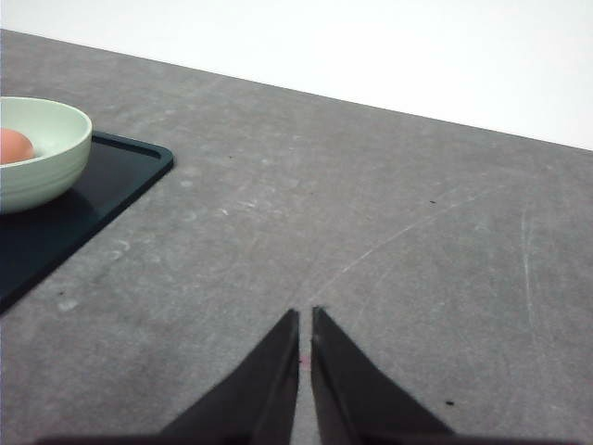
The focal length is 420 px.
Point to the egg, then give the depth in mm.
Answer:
(13, 146), 319 mm

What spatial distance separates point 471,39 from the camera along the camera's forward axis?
63.4 cm

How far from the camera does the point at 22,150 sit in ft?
1.048

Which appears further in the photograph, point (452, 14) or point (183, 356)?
point (452, 14)

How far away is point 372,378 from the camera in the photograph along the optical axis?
84 millimetres

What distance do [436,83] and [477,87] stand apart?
0.063m

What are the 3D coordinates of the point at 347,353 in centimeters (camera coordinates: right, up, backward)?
(1.0, -3.0, -9.5)

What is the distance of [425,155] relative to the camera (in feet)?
1.825

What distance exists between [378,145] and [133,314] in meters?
0.397

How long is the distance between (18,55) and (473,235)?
700 millimetres

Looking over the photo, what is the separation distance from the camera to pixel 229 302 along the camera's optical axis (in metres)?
0.284

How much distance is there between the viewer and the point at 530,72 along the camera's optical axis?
64.2cm

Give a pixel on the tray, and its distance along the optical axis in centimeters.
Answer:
[111, 181], 37.9 centimeters

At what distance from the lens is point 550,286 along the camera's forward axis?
1.171ft

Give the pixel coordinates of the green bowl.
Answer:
(43, 153)

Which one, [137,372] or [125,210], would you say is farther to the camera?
[125,210]

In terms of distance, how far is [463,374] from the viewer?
0.265m

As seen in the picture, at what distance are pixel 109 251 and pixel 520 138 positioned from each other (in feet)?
2.088

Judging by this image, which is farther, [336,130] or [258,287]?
[336,130]

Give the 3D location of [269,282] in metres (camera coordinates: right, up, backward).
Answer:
(-0.026, -0.045, -0.306)
